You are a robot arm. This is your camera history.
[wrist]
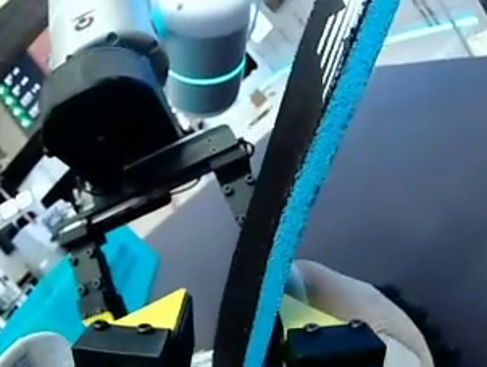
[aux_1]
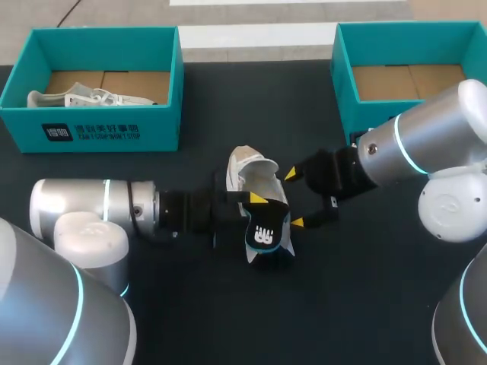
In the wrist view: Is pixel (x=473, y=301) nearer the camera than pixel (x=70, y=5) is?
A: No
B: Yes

B: Yes

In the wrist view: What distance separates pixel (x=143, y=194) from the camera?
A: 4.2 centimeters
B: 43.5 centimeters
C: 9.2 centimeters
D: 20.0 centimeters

D: 20.0 centimeters

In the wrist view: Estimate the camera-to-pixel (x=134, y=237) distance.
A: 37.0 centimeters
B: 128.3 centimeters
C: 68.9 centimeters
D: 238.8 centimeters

C: 68.9 centimeters

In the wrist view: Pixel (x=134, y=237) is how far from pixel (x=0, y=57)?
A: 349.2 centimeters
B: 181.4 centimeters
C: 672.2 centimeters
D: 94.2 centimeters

C: 672.2 centimeters

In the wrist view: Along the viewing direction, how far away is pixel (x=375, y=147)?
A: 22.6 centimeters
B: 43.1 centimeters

B: 43.1 centimeters

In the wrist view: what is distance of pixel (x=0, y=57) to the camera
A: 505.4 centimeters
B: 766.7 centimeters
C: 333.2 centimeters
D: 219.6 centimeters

A: 505.4 centimeters

